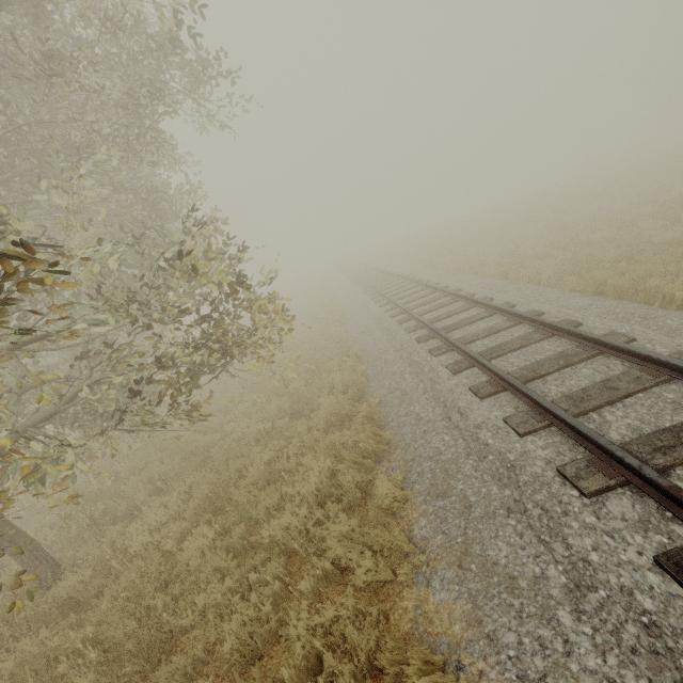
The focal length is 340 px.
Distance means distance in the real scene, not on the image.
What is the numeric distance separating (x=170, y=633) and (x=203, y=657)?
54 centimetres

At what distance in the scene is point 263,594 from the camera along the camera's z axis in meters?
4.04

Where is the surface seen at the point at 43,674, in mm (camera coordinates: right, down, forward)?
(-3688, 4124, 4223)

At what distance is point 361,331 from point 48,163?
353 inches

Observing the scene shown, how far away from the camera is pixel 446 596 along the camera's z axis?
3127 millimetres

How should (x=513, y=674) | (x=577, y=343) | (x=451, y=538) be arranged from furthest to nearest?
(x=577, y=343) > (x=451, y=538) > (x=513, y=674)

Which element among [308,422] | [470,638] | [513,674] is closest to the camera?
[513,674]

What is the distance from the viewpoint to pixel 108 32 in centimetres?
592

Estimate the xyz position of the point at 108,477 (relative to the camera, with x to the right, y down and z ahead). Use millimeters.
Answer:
(-6001, 3502, 8789)

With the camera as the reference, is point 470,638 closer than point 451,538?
Yes

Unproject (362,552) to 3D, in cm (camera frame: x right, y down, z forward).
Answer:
(27, 270, 438)

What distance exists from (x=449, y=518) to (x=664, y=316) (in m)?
5.31

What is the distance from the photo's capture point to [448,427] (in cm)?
519

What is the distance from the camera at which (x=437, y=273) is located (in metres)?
16.6

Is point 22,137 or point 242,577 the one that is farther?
point 22,137

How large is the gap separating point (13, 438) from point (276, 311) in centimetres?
468

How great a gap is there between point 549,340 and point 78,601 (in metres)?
8.81

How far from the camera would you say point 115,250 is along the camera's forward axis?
659 cm

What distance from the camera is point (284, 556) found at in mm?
4762

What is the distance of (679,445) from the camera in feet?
10.7

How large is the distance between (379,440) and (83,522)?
6.18m

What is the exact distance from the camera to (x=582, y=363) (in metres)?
5.17

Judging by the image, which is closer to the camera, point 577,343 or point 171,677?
point 171,677
